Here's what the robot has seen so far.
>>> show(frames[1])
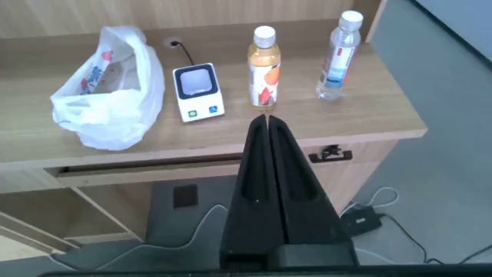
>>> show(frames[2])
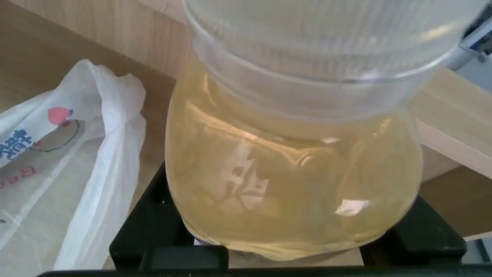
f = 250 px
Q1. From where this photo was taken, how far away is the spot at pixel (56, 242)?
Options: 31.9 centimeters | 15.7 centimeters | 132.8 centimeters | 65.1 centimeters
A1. 31.9 centimeters

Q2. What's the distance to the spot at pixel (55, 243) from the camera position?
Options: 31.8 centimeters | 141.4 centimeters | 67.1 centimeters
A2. 31.8 centimeters

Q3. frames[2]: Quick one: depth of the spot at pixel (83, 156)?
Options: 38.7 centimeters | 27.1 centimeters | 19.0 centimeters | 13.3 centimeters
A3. 38.7 centimeters

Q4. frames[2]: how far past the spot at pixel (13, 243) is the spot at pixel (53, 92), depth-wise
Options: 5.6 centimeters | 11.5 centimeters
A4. 5.6 centimeters

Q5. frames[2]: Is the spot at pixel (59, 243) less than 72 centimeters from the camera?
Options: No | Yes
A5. Yes

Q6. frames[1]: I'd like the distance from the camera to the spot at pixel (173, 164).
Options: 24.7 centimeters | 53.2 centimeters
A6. 53.2 centimeters

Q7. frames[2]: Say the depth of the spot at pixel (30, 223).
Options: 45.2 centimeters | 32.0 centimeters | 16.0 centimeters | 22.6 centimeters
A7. 32.0 centimeters

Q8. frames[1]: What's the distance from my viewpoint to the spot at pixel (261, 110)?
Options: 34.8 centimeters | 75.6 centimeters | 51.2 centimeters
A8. 51.2 centimeters

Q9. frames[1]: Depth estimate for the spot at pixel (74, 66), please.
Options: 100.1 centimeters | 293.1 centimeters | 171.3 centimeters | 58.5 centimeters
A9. 58.5 centimeters

